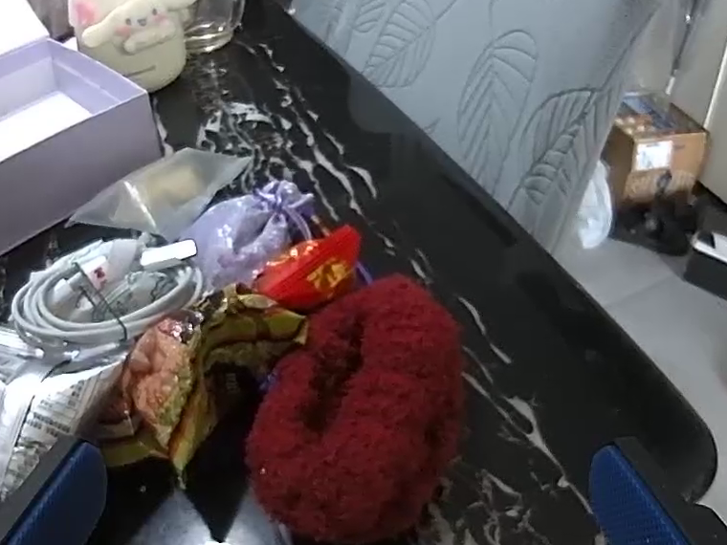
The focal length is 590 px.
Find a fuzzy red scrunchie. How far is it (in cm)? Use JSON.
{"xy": [361, 408], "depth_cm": 18.6}
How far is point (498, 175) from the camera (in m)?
0.468
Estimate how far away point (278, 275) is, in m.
0.229
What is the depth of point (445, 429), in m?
0.197
